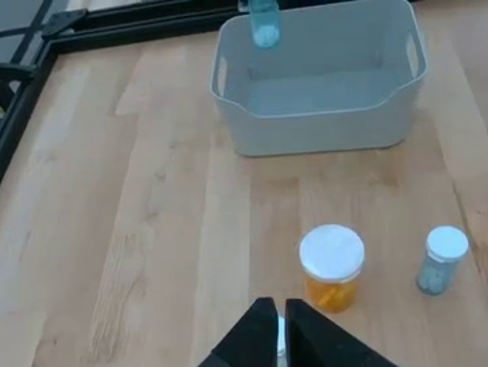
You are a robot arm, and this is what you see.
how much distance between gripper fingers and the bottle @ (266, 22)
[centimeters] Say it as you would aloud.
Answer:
twenty-nine centimetres
